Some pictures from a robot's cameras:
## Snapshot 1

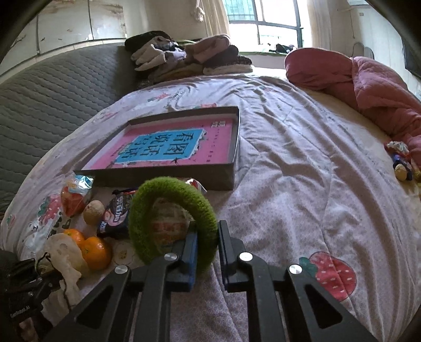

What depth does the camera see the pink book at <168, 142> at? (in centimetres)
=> 29.9 centimeters.
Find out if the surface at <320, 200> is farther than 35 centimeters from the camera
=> Nope.
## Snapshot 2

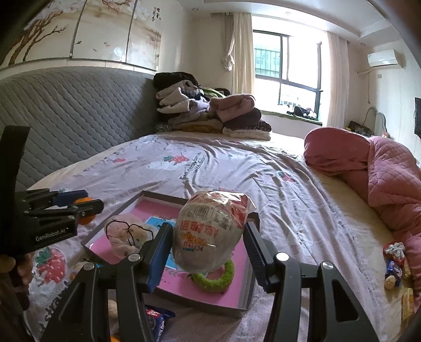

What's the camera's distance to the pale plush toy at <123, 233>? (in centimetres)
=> 24.4 centimeters.
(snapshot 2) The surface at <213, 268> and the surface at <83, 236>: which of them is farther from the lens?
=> The surface at <83, 236>.
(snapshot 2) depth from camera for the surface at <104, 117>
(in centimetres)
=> 80.9 centimeters.
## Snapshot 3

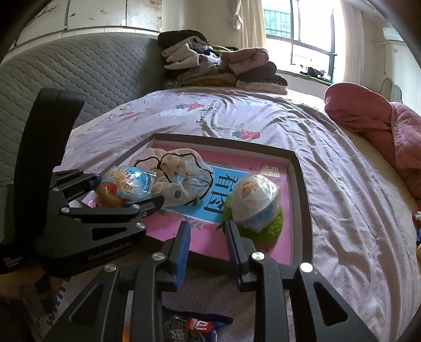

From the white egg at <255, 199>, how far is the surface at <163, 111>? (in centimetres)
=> 53.0 centimeters.
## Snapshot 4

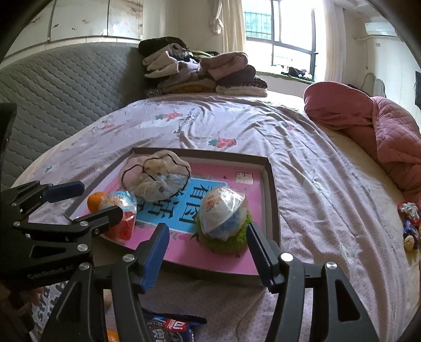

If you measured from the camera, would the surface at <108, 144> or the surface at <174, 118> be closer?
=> The surface at <108, 144>.
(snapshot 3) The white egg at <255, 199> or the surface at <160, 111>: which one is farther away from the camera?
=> The surface at <160, 111>.
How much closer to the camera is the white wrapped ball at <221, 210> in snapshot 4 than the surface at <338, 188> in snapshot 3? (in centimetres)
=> 7.2 centimeters.
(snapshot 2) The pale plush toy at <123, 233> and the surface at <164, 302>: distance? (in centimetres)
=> 13.6 centimeters.
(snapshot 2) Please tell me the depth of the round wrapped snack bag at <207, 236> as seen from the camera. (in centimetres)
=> 10.0 centimeters.
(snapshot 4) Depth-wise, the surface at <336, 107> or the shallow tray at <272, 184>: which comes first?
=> The shallow tray at <272, 184>.
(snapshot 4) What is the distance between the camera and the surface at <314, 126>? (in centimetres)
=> 46.9 centimeters.
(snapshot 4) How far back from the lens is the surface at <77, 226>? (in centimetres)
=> 8.4 centimeters.
